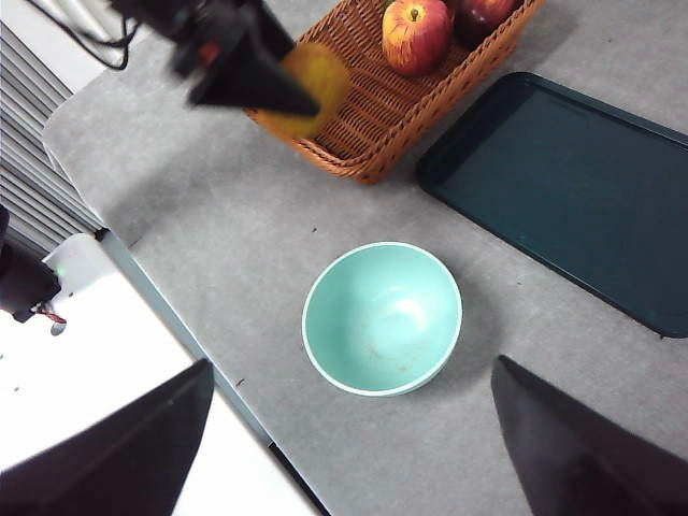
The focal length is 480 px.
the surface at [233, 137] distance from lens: 0.58m.
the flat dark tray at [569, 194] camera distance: 0.41m.
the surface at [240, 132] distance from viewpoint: 0.58m.
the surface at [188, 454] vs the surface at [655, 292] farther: The surface at [655, 292].
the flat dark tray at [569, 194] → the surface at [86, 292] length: 0.49m.
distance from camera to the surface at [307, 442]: 0.38m.
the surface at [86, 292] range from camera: 0.52m.
